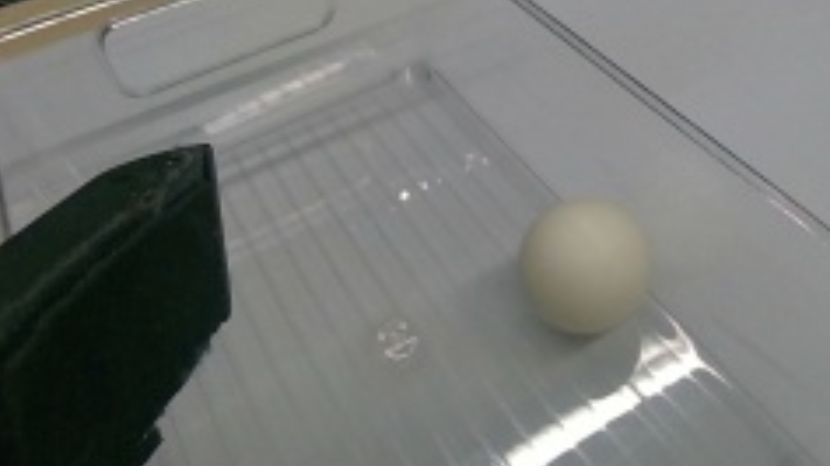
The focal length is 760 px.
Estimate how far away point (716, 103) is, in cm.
32.7
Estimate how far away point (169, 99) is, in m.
0.340
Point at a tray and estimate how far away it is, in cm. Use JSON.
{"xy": [390, 411], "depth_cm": 22.7}
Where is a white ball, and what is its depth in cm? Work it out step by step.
Location: (583, 254)
Edges: (557, 207), (615, 323)
Size in pixels = sqrt((615 - 557)^2 + (323 - 207)^2) = 130 px
Actual size: about 3.8 cm
Depth = focal length * actual size / size in pixels = 760 * 3.8 / 130 = 22.2 cm
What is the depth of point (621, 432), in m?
0.220
